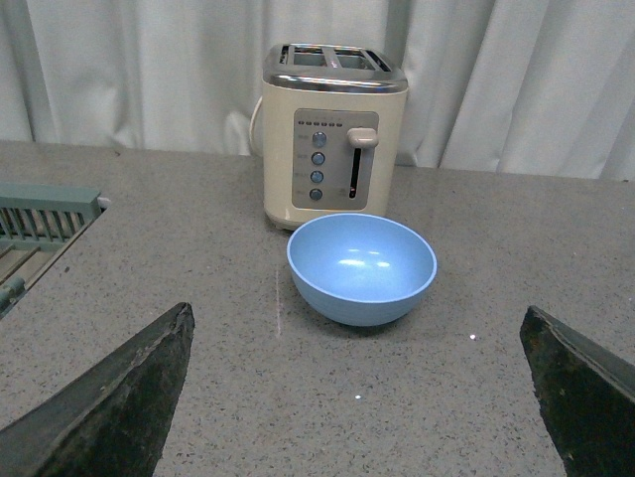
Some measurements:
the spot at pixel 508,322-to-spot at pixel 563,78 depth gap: 22.4 centimeters
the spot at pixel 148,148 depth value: 71.0 centimeters
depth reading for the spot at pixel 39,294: 38.0 centimeters
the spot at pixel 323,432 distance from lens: 27.5 centimeters
